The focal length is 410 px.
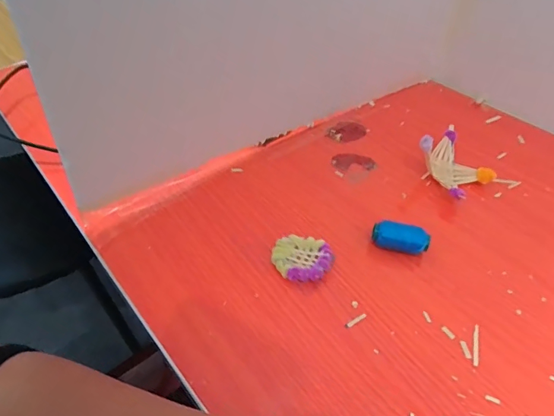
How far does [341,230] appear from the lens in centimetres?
45.1

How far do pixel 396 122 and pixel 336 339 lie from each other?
368 mm

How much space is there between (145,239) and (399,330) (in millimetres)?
270

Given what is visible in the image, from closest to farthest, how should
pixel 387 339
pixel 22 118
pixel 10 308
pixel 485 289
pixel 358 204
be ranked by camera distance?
pixel 387 339 < pixel 485 289 < pixel 358 204 < pixel 22 118 < pixel 10 308

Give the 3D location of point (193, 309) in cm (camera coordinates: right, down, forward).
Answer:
(-7.7, 9.3, 37.3)

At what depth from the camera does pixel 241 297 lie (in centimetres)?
38.2

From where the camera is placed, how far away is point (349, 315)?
14.62 inches

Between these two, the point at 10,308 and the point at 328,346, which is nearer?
the point at 328,346

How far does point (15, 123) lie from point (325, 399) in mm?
589

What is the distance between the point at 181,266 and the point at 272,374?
5.54 inches

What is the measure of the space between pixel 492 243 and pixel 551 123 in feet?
1.16

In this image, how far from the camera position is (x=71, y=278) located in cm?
108.0

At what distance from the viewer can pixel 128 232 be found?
0.45 metres

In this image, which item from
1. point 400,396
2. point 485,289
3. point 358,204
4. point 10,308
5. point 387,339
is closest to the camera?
point 400,396

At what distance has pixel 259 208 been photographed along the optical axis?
1.528 feet

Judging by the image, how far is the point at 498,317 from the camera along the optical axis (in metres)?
0.38

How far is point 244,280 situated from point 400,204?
0.689 feet

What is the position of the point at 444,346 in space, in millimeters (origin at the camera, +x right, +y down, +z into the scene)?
(141, 118, 355)

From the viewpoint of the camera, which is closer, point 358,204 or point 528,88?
point 358,204

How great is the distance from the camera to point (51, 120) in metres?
0.32

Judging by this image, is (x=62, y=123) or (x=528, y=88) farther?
(x=528, y=88)

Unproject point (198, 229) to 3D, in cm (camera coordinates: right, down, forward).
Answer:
(-8.5, 2.3, 44.0)

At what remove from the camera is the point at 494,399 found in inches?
12.77
